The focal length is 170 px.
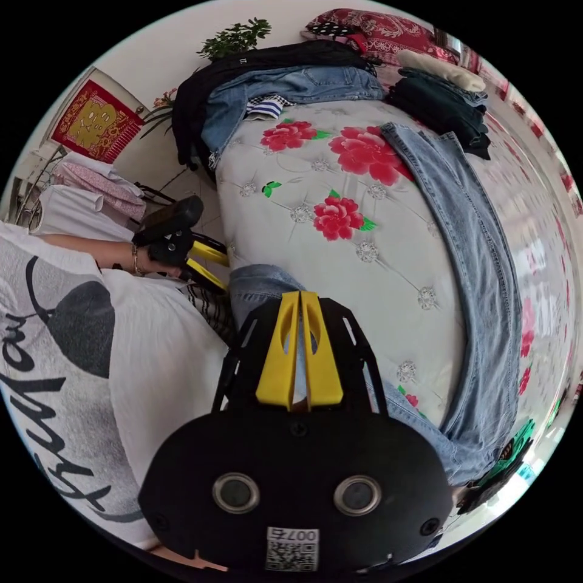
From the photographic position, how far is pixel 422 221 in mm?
242

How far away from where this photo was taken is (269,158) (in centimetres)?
30.9

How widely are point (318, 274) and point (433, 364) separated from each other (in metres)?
0.258

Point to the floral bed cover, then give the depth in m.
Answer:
[339,268], 0.262 m

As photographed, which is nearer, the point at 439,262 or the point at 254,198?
the point at 439,262

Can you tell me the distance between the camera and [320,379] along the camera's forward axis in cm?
6.5

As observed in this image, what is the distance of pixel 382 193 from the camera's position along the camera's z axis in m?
0.259

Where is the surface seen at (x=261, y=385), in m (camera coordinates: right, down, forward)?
(-0.013, 0.035, 0.063)

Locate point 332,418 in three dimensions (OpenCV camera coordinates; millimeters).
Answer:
(13, 39, 47)

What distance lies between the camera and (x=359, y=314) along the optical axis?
250 mm

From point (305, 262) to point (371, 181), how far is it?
21.0cm

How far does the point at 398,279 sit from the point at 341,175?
0.729ft

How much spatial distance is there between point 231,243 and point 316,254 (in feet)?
0.546

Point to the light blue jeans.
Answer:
(480,255)

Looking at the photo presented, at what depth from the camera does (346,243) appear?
10.40 inches

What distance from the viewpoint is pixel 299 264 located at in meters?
0.273

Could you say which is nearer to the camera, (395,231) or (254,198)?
(395,231)

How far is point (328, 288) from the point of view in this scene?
261 mm
